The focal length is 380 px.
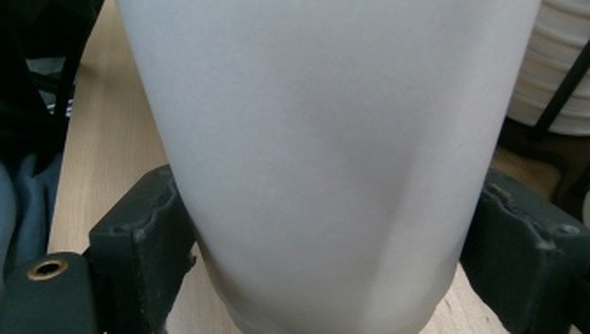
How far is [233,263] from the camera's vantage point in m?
0.073

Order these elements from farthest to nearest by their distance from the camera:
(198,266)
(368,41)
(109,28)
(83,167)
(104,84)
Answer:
(109,28)
(104,84)
(83,167)
(198,266)
(368,41)

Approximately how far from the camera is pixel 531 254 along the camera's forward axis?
0.226 feet

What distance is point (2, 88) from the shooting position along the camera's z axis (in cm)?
30.6

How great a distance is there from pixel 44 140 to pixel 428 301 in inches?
13.06

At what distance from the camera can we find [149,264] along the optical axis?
0.228ft

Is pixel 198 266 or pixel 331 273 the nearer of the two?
pixel 331 273

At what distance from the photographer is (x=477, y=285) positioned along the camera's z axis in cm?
8.5

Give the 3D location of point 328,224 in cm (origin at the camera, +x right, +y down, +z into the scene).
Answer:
(0.5, 0.9, 6.1)

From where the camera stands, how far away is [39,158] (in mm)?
301

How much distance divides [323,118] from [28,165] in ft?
1.017

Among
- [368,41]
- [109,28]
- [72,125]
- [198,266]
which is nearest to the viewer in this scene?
[368,41]

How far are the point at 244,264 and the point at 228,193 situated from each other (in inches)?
0.69

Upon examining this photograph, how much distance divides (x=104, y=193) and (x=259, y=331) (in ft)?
0.643

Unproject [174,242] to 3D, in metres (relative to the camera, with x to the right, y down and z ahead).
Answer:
(-0.025, 0.016, 0.079)

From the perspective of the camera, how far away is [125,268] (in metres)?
0.067

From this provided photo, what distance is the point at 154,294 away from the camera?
2.84 inches

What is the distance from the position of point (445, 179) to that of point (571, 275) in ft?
0.102

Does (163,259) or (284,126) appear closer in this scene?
(284,126)

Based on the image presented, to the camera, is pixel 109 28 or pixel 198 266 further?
pixel 109 28

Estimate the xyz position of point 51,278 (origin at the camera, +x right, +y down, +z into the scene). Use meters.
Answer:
(-0.040, 0.018, 0.061)

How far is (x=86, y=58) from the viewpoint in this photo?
0.330 meters

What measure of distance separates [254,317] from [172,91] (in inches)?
2.03
